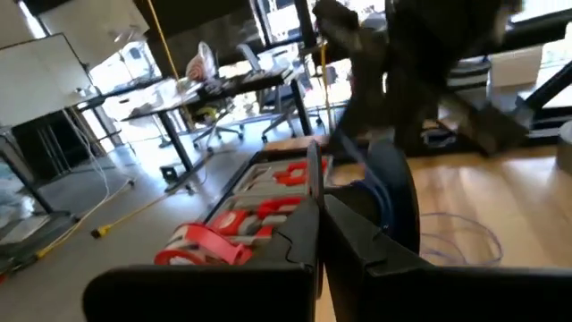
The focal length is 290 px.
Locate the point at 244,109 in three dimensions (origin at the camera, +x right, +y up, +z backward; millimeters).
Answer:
(-570, 700, -3739)

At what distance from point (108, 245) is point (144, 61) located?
2.692 meters

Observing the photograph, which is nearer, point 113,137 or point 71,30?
point 71,30

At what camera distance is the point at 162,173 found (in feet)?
11.086

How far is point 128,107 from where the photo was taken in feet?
8.387

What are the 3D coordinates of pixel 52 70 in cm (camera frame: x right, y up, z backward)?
(-314.2, 124.4, -380.0)

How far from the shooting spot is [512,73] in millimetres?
2738

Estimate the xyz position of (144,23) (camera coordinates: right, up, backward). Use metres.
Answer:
(-1.858, 1.804, -3.688)

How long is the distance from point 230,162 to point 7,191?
100.19 inches

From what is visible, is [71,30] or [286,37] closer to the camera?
[286,37]

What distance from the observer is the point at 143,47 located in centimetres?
387.6

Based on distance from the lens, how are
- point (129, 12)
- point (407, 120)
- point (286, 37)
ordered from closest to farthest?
point (407, 120)
point (286, 37)
point (129, 12)

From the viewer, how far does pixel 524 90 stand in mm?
2700

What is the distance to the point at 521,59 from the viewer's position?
2662 millimetres

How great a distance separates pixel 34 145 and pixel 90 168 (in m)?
0.743

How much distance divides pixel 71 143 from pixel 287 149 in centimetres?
474.9

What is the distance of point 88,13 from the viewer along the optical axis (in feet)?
12.343

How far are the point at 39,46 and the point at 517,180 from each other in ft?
16.609

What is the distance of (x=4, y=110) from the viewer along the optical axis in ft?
10.962

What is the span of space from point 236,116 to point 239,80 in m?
1.623

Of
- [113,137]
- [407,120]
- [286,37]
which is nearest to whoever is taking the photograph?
[407,120]

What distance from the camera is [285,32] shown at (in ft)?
10.816
